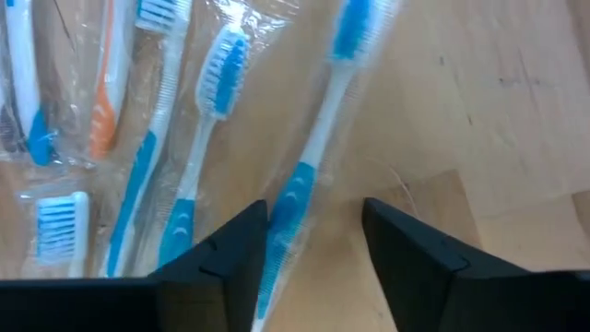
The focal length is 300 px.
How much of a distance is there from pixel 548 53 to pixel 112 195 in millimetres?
163

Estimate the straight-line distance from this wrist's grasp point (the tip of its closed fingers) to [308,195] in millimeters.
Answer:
9

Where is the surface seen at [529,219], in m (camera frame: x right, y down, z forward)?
(0.080, 0.019, 0.100)

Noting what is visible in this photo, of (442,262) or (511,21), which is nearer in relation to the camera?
(442,262)

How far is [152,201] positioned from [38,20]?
83mm

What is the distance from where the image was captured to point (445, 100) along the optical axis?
99 mm

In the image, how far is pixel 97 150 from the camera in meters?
0.120

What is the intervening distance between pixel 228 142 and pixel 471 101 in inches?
3.35

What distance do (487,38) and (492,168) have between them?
4.2 centimetres

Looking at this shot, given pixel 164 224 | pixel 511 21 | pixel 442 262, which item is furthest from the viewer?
pixel 164 224

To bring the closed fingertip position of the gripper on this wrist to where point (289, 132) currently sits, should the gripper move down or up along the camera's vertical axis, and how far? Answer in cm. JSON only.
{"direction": "up", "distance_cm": 3.0}

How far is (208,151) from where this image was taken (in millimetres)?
114

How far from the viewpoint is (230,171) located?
0.374ft

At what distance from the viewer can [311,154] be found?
10.8cm

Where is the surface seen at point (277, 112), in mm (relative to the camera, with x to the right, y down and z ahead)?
(-6, -19, 108)

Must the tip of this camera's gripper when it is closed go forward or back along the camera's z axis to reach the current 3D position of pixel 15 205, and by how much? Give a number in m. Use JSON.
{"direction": "forward", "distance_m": 0.024}

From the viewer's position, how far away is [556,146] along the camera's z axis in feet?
0.314

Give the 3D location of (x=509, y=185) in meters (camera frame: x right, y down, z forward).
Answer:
(0.072, 0.007, 0.100)

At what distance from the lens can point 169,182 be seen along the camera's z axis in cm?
11.6

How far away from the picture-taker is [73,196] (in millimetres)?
118

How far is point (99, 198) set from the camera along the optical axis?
123mm

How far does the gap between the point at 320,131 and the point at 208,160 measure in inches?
1.72

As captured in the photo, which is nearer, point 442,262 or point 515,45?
point 442,262

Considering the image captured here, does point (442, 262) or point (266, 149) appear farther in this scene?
point (266, 149)

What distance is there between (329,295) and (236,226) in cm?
5.7

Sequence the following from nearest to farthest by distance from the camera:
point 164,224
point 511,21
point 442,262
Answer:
point 442,262 < point 511,21 < point 164,224

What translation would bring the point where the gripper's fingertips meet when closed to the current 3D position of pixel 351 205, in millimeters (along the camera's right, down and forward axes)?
(11, -3, 0)
